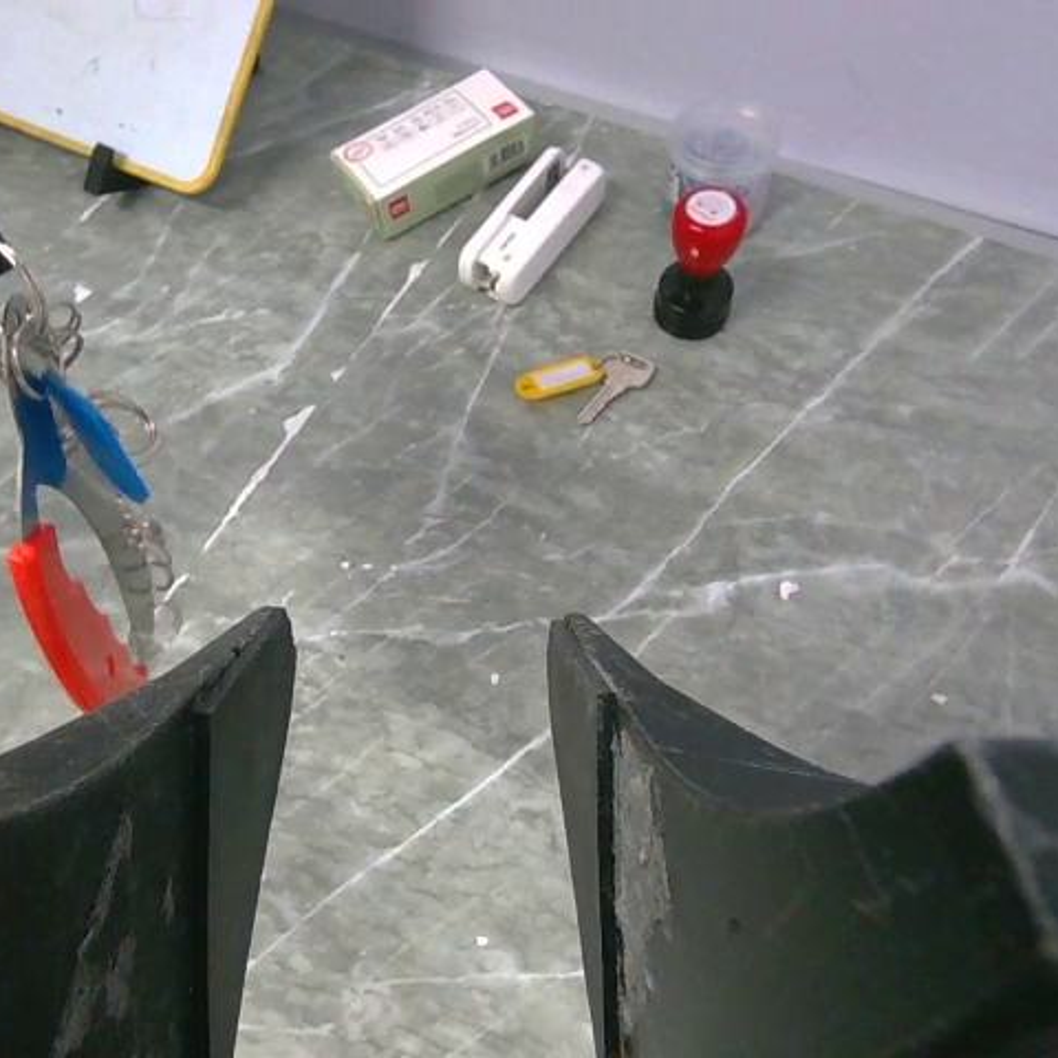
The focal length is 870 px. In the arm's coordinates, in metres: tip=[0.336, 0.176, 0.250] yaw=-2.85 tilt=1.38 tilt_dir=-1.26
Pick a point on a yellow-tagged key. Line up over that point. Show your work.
Yellow-tagged key: pixel (580, 373)
Where the gripper would land: (507, 839)
Offset right in the image ≈ 0.047 m
Offset up in the image ≈ 0.232 m
Image right, in the arm's axes = (cos(yaw), sin(yaw)) = (cos(-2.85), sin(-2.85)) = (-0.958, -0.287)
Image up, in the arm's axes = (-sin(yaw), cos(yaw)) = (0.287, -0.958)
Move = offset right × image right + offset up × image up = 0.047 × (-0.958, -0.287) + 0.232 × (0.287, -0.958) = (0.022, -0.236) m
New position = tip + move = (0.336, 0.176) + (0.022, -0.236) = (0.358, -0.060) m
Length of the move = √(0.022² + (-0.236)²) = 0.237 m
Lined up already (within 0.02 m)? 0.237 ≥ 0.02, so no
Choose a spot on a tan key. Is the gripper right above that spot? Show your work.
Tan key: pixel (624, 373)
Where the gripper would land: (507, 839)
Offset right in the image ≈ 0.070 m
Offset up in the image ≈ 0.233 m
Image right, in the arm's axes = (cos(yaw), sin(yaw)) = (cos(-2.85), sin(-2.85)) = (-0.958, -0.287)
Image up, in the arm's axes = (-sin(yaw), cos(yaw)) = (0.287, -0.958)
Move = offset right × image right + offset up × image up = 0.070 × (-0.958, -0.287) + 0.233 × (0.287, -0.958) = (0.000, -0.243) m
New position = tip + move = (0.336, 0.176) + (0.000, -0.243) = (0.336, -0.067) m
Length of the move = √(0.000² + (-0.243)²) = 0.243 m
Lined up (within 0.02 m)? 0.243 ≥ 0.02, so no
